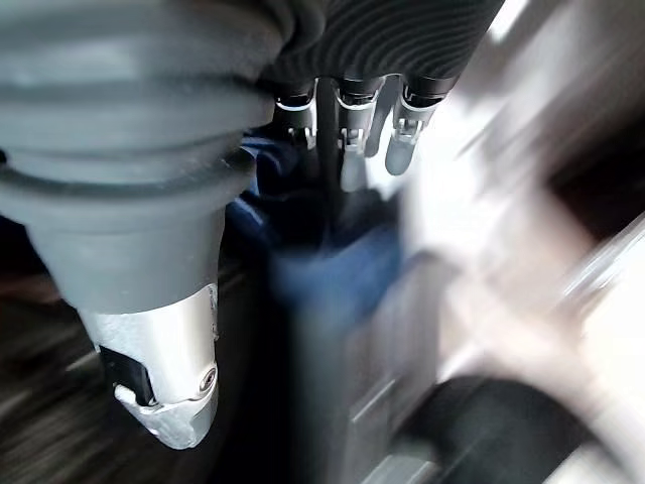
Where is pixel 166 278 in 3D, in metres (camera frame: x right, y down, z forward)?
(-0.027, 0.004, 0.060)

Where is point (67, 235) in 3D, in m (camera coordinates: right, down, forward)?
(-0.038, -0.003, 0.051)

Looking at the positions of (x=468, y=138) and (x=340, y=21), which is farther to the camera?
(x=468, y=138)

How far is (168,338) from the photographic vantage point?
0.068 metres

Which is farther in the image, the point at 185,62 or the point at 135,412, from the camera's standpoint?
the point at 135,412

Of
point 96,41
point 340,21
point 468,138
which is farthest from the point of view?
point 468,138

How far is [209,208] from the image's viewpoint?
55 mm

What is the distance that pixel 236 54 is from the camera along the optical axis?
0.146 feet

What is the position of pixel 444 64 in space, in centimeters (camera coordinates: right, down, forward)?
(3.4, -4.7, 7.8)

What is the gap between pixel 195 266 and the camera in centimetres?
6.3

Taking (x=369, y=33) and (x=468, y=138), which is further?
(x=468, y=138)

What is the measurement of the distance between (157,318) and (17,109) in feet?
0.133

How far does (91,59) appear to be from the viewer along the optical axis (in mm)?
36

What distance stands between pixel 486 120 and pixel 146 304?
0.747ft

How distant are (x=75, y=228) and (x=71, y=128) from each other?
1.5 centimetres

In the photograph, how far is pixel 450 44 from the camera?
7.1 cm

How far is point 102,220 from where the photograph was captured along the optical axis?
0.048 metres

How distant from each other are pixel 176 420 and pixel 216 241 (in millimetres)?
49

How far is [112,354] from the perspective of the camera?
7.0 cm

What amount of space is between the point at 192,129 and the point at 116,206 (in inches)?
0.64

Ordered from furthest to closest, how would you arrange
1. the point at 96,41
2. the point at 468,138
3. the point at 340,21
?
the point at 468,138 → the point at 340,21 → the point at 96,41

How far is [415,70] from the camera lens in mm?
79
